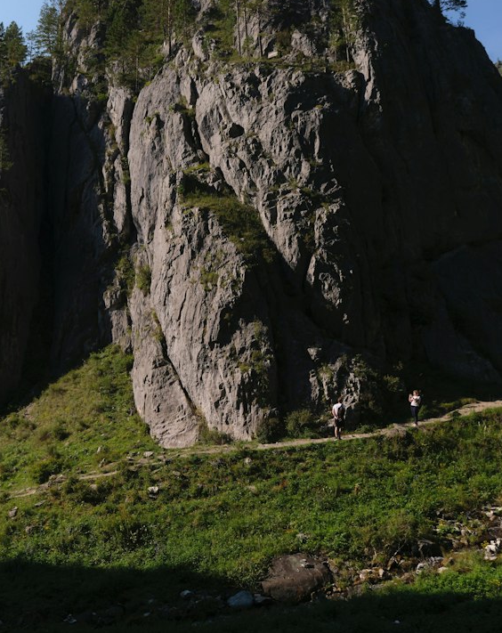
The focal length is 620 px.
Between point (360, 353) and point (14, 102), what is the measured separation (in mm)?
36113

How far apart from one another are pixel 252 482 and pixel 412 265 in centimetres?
1748

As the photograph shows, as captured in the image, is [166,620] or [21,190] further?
[21,190]

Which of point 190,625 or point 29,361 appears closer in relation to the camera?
point 190,625

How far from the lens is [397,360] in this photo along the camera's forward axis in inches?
1318

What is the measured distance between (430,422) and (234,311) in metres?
10.3

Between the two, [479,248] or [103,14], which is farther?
[103,14]

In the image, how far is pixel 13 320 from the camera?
1701 inches

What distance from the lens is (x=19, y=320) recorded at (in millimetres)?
43757

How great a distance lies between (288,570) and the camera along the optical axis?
20727mm

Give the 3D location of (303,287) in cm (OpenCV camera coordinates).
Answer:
(272, -163, 3300)

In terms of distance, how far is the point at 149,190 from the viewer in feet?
136

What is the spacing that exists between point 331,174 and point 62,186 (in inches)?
996

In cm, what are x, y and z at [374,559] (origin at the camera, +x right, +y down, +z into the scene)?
(381, 755, 2096)

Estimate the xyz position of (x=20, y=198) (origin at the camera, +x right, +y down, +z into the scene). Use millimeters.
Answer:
(-17954, -9245, 46670)

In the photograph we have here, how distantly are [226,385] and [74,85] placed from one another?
116 ft

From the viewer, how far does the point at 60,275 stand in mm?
46860

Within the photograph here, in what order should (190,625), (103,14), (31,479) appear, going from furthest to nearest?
(103,14), (31,479), (190,625)

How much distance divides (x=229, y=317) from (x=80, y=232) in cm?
2088

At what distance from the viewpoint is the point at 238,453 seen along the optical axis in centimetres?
2778

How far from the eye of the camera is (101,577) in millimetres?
21339

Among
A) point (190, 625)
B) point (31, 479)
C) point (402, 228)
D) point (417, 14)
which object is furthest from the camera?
point (417, 14)

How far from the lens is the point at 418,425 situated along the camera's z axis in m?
28.8
